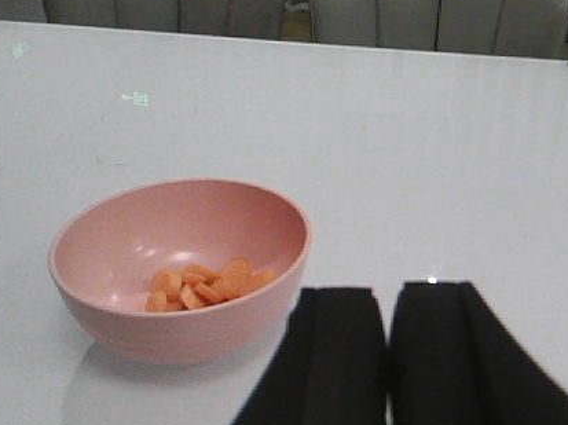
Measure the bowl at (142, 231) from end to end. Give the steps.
Physical size ≈ 12.2 cm
Edges: (51, 271), (301, 271)
Apparent size = 301 - 51 = 250 px
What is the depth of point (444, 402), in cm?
8.1
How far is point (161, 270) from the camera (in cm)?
40.7
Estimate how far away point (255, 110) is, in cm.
69.1
